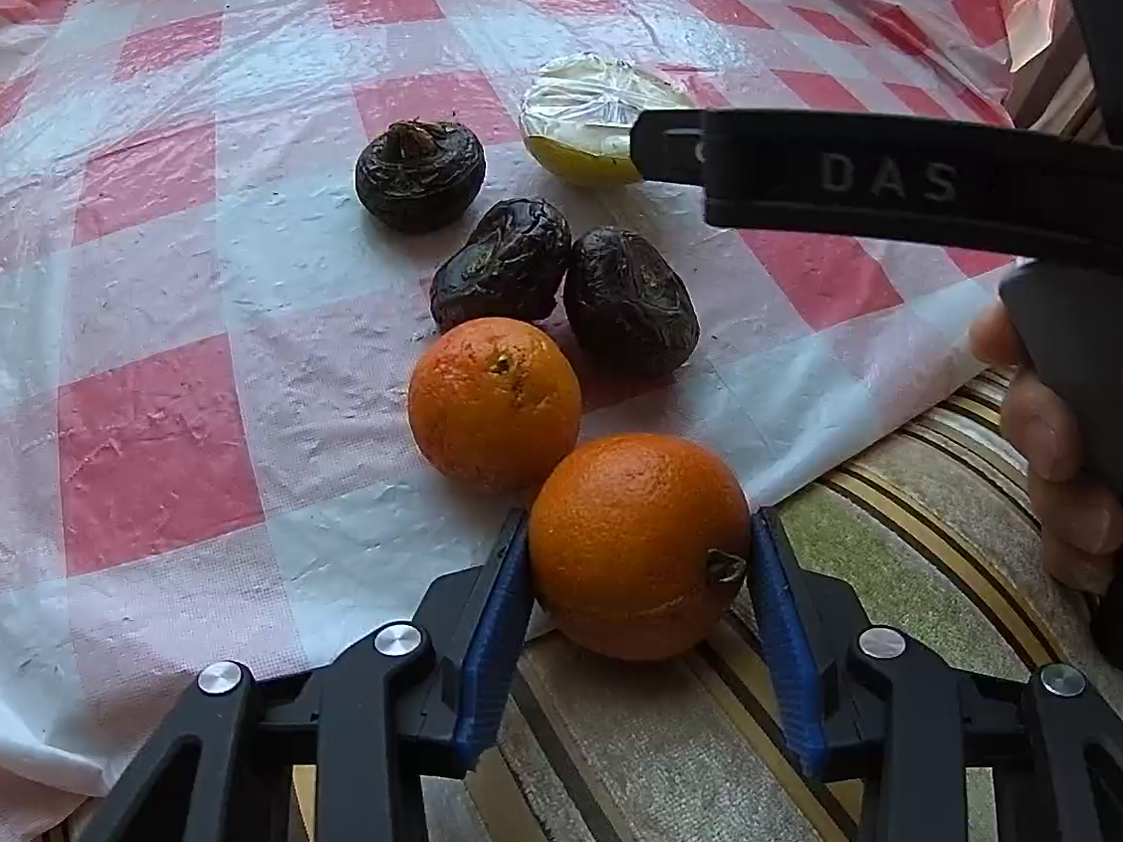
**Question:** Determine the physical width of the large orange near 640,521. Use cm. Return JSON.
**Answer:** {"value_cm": 4.1}

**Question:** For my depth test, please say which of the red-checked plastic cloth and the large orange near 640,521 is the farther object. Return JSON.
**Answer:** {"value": "red-checked plastic cloth"}

